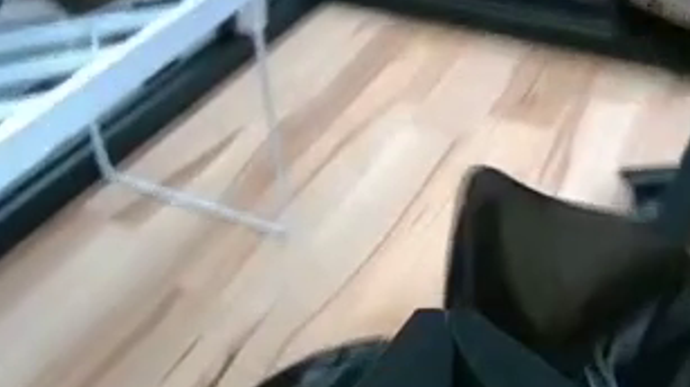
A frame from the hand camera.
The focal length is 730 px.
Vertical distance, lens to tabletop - 26 centimetres
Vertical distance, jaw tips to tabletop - 18 centimetres
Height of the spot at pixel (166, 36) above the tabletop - 15 centimetres
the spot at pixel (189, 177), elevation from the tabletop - 0 centimetres
